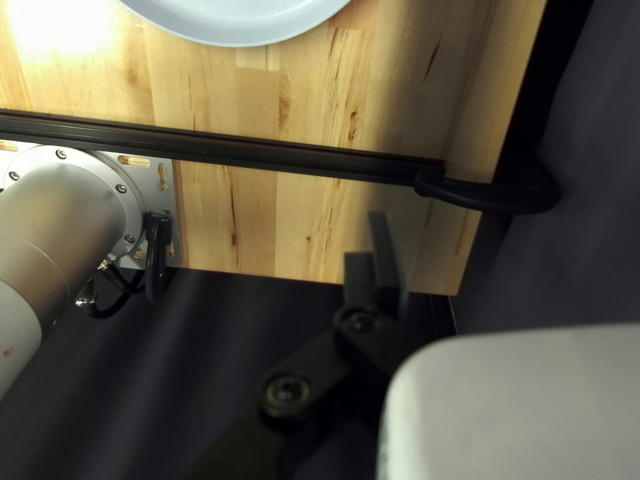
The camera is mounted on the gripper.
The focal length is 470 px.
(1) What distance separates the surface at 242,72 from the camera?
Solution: 14.9 inches
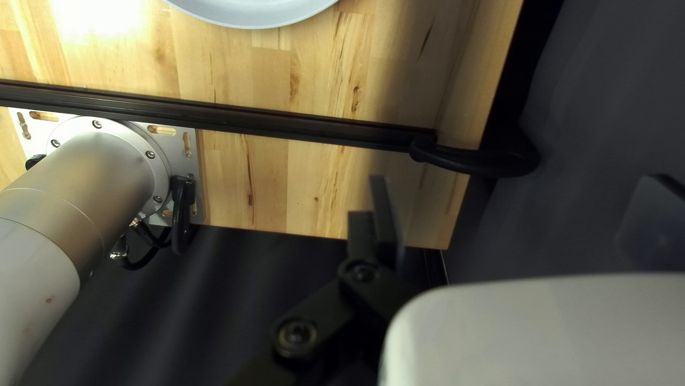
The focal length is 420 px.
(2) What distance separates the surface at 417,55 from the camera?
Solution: 14.7 inches
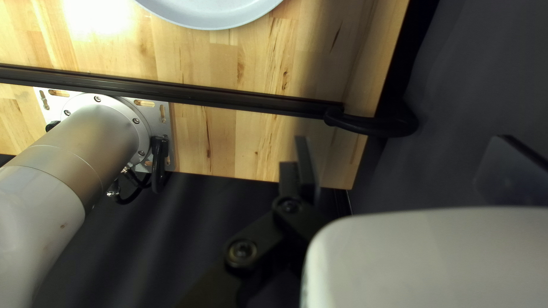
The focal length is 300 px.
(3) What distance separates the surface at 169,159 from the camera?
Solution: 18.6 inches
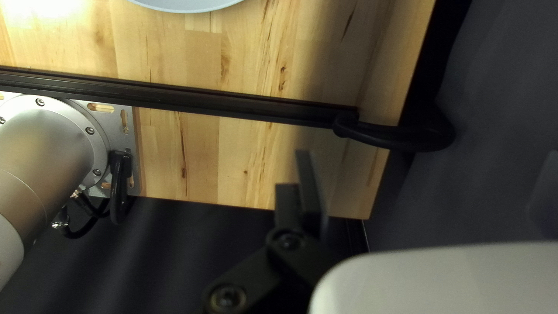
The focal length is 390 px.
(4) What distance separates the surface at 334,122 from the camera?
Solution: 15.4 inches
